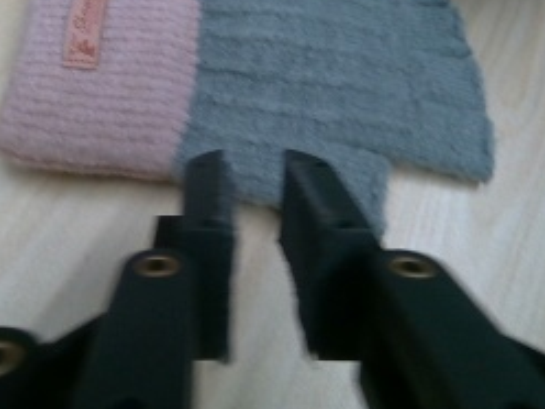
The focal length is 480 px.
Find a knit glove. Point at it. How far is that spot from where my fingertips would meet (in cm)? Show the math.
Where the fingertips would meet: at (254, 192), depth: about 11.4 cm
Knit glove: at (183, 62), depth: about 14.9 cm
Forward = object depth - fingertip depth = 14.9 - 11.4 = 3.5 cm
Right of the fingertips: about -1.9 cm
Down from the fingertips: about -3.8 cm
Straight-line distance = sqrt(forward^2 + right^2 + down^2) = sqrt(3.5^2 + (-1.9)^2 + (-3.8)^2) = 5.5 cm
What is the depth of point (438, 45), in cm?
17.1
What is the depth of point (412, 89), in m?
0.160
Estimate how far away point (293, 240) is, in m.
0.094
